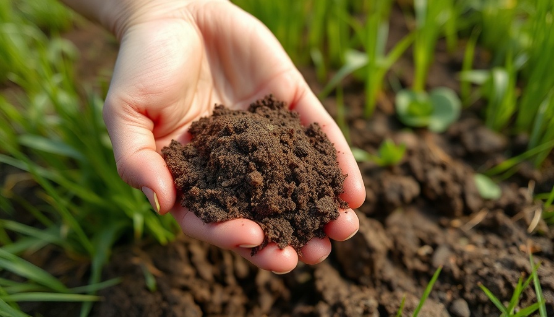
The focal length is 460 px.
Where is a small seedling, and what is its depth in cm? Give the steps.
Pixel: (428, 108)
Edges: (396, 106), (460, 109)
Size in pixels = √((460 − 396)² + (109 − 106)²) = 64 px
Physical size ≈ 4.8 cm
Distance from the camera = focal length × physical size ÷ size in pixels = 460 × 4.8 ÷ 64 = 34.5 cm
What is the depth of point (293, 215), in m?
0.223
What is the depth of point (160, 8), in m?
0.286
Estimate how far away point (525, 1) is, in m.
0.361
